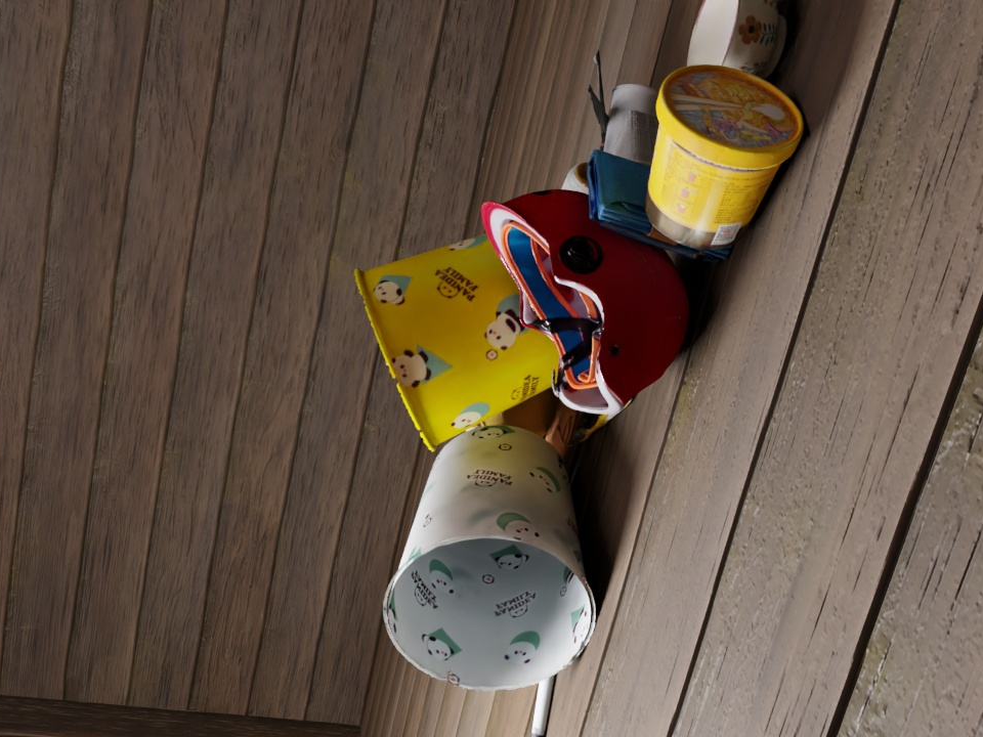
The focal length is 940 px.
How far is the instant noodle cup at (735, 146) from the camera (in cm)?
78.5
